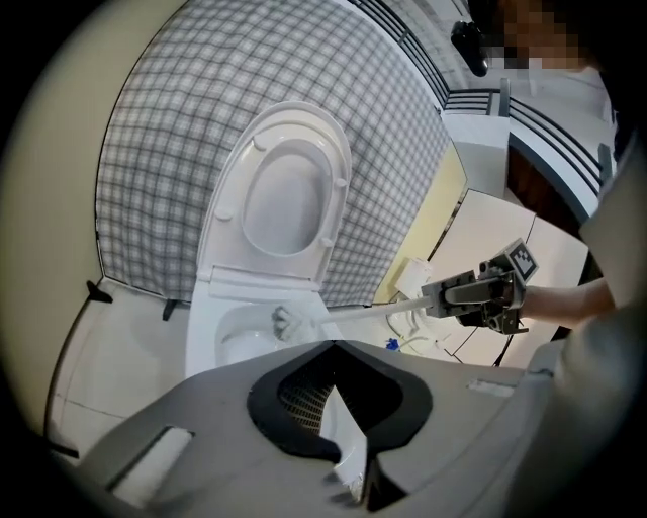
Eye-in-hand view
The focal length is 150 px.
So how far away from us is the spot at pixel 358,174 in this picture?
28.3 in
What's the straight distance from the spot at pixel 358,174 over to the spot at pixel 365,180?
2.3 in
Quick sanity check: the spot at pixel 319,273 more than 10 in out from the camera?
Yes
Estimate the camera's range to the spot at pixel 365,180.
29.7 in
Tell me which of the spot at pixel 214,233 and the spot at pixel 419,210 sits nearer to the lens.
The spot at pixel 214,233
